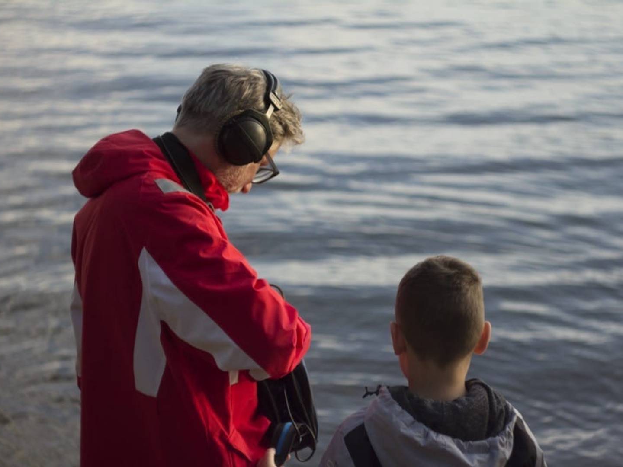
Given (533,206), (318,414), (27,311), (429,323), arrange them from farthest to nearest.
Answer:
(533,206)
(27,311)
(318,414)
(429,323)

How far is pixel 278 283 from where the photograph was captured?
261 inches

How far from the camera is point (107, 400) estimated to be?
112 inches

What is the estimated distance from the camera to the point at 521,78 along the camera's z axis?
41.7ft

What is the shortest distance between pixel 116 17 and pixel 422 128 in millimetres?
9141

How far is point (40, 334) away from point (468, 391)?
3800mm

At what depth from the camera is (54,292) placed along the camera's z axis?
6419 mm

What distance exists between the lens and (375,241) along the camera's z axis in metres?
7.34

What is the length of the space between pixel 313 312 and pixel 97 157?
3.60 m

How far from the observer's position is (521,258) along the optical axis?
7082 millimetres

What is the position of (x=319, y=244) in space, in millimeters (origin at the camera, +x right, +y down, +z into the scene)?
(57, 78, 7297)

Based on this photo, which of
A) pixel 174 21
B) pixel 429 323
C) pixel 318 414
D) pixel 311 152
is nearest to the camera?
pixel 429 323

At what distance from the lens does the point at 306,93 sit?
11.8 metres

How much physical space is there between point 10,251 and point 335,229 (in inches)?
90.8

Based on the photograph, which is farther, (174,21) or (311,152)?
(174,21)

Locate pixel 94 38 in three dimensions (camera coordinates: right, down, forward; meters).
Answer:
(-3.32, -2.99, 15.81)

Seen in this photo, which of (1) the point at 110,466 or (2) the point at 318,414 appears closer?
(1) the point at 110,466

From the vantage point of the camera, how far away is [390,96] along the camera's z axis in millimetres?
11821

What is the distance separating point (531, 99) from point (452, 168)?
294 cm

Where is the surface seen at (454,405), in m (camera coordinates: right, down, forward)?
(0.36, 0.43, 2.57)

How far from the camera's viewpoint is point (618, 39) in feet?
50.0

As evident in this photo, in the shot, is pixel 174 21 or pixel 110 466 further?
pixel 174 21

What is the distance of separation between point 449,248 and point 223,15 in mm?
11219
